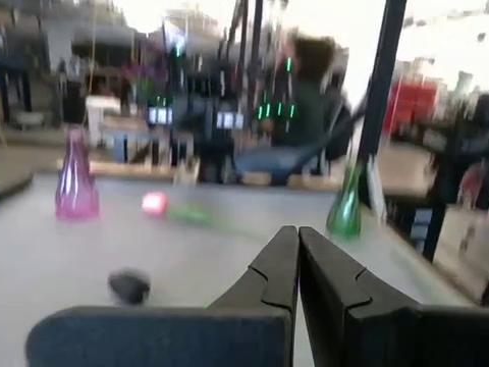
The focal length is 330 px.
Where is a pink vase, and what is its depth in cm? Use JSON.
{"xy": [76, 194], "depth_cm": 55.6}
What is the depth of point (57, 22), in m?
4.270
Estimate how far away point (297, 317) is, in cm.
37.9
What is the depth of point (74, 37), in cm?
431.8
